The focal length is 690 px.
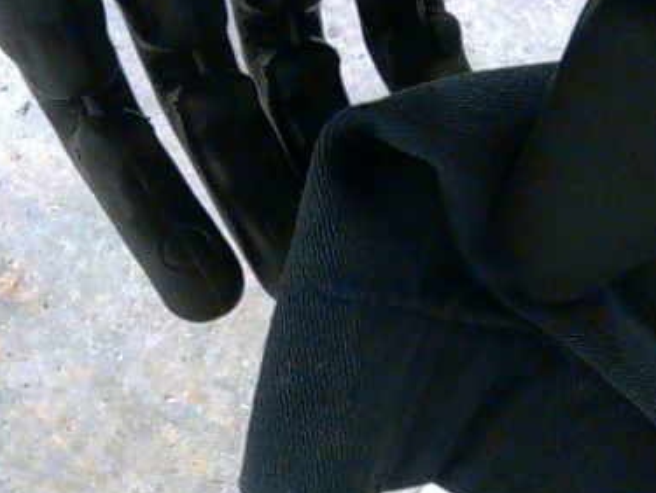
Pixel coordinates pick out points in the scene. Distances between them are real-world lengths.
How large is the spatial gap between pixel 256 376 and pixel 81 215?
0.200m

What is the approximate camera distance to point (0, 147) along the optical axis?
1.864 feet

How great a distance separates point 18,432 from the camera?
553 millimetres

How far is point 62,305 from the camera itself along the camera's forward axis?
1.877 ft

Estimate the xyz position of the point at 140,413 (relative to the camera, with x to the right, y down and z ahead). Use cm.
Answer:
(-15.8, 14.2, 58.3)

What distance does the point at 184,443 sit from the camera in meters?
0.593

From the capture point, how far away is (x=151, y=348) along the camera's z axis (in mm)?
591

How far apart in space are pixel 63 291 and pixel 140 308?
62 mm

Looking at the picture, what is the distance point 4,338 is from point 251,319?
0.198 metres

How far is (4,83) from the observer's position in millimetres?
573

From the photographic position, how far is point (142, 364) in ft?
1.928

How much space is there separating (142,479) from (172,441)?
0.130 ft

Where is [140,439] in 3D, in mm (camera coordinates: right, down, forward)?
(-159, 165, 581)

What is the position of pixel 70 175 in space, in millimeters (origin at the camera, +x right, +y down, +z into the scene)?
(-209, -56, 583)

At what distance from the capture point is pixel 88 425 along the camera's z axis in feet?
1.869

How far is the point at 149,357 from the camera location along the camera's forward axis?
590 millimetres
